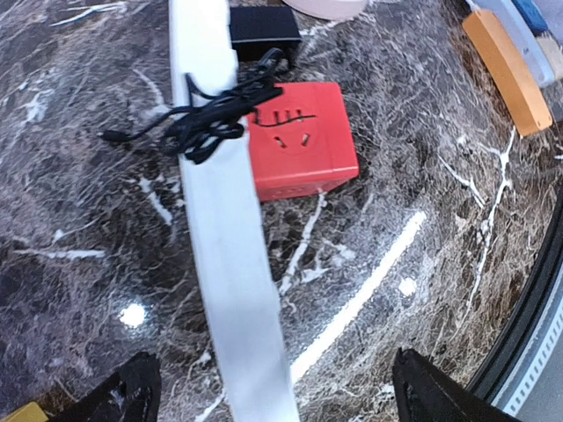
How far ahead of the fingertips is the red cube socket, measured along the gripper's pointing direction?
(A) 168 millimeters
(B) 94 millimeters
(B) 94 millimeters
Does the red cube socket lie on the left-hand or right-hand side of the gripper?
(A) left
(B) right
(B) right
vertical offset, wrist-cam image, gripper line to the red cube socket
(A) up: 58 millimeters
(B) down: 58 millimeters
(A) up: 58 millimeters
